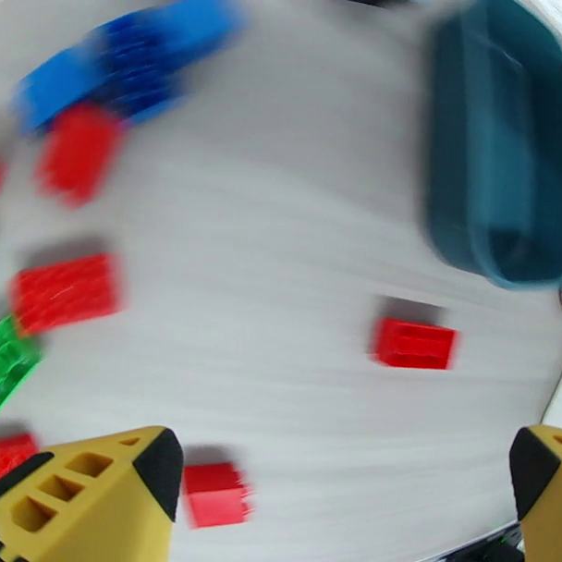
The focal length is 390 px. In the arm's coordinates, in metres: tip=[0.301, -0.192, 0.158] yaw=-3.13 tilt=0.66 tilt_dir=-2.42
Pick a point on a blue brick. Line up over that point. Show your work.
Blue brick: at (68, 77)
Spot straight below the gripper: (207, 340)
Gap right in the picture ≈ -0.085 m
Gap up in the picture ≈ 0.142 m
Picture right, in the arm's axes = (cos(yaw), sin(yaw)) = (cos(-3.13), sin(-3.13)) = (-1.000, -0.012)
Picture up, in the arm's axes = (-sin(yaw), cos(yaw)) = (0.012, -1.000)
Move = gap right * picture right + gap up * picture up = -0.085 * (-1.000, -0.012) + 0.142 * (0.012, -1.000) = (0.087, -0.141) m
Target = tip + move = (0.301, -0.192) + (0.087, -0.141) = (0.388, -0.333) m
Distance to move = sqrt(0.087^2 + (-0.141)^2) = 0.166 m
Already lined up (within 0.02 m)? 0.166 >= 0.02, so no
